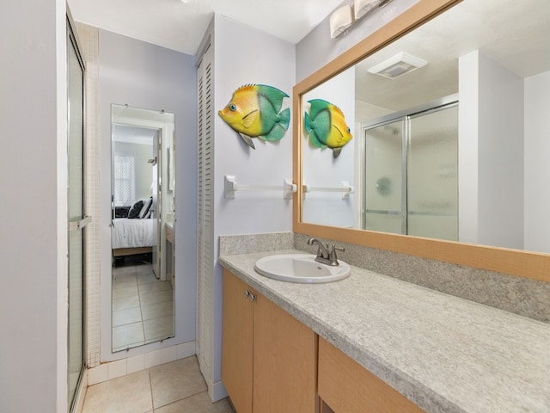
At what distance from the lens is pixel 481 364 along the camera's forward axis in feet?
1.70

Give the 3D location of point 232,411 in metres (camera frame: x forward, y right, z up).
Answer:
(1.43, -0.24, -1.15)

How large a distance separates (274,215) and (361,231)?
60cm

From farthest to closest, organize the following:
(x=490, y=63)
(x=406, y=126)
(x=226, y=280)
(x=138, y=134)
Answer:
(x=138, y=134) > (x=226, y=280) > (x=406, y=126) > (x=490, y=63)

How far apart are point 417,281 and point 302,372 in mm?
568

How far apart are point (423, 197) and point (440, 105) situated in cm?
37

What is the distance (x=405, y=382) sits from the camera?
1.59 ft

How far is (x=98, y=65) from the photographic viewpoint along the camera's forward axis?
163 cm

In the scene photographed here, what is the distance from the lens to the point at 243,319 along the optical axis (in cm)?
122

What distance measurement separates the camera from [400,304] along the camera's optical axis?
0.83 metres

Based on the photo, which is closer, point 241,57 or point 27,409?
point 27,409

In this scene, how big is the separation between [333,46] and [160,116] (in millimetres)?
1241

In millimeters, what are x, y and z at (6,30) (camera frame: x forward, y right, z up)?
(732, -771, 505)

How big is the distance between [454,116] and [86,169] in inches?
77.9

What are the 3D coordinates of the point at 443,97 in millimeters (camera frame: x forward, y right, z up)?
(985, 652, 420)

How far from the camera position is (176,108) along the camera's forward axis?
1.87m

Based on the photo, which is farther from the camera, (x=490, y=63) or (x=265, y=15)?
(x=265, y=15)

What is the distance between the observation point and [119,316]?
5.65 feet

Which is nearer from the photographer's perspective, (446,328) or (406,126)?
(446,328)

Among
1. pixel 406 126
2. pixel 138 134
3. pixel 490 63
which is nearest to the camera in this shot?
pixel 490 63

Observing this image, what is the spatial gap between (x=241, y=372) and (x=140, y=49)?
208 centimetres

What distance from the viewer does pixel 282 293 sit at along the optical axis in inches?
35.8

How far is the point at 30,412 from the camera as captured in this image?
0.74m
